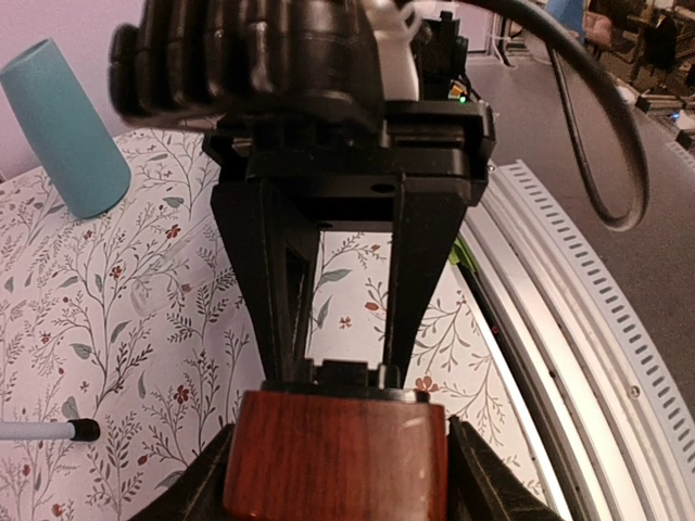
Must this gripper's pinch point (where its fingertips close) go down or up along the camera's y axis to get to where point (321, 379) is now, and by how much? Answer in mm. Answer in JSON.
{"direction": "up", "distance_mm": 29}

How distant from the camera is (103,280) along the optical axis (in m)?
0.329

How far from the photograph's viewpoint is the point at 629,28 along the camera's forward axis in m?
1.714

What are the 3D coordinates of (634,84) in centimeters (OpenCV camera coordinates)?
(221.9, -131.2, 201.1)

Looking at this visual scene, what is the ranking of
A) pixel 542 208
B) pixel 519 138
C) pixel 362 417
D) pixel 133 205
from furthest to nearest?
pixel 519 138, pixel 133 205, pixel 542 208, pixel 362 417

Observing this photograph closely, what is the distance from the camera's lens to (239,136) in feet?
0.407

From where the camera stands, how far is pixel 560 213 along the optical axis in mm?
346

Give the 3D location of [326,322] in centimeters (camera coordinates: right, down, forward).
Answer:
(-1.4, 5.3, 29.0)

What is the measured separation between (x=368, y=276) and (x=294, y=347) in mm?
185

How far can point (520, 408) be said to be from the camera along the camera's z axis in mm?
239

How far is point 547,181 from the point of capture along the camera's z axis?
37.9 cm

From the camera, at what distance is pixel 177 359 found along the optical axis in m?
0.275

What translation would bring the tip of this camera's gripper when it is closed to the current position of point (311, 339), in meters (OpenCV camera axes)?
(-0.026, 0.013, 0.189)

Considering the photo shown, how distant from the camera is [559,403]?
0.766 ft

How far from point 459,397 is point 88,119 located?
17.84 inches

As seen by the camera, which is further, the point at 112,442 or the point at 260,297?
the point at 112,442

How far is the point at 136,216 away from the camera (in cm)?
38.5

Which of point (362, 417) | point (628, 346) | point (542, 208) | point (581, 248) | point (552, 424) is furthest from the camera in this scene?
point (542, 208)

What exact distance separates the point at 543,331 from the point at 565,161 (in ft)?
0.835

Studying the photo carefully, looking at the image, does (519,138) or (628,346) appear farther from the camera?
(519,138)

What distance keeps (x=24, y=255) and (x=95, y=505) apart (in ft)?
1.124

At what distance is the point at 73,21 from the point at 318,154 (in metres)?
0.586

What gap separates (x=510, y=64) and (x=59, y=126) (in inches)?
28.05

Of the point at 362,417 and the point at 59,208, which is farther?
the point at 59,208

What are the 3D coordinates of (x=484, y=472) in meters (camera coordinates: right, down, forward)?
(0.030, 0.046, 0.066)

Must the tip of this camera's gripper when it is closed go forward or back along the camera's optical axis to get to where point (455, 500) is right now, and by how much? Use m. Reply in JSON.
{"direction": "back", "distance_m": 0.022}

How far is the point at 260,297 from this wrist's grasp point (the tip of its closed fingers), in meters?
0.052
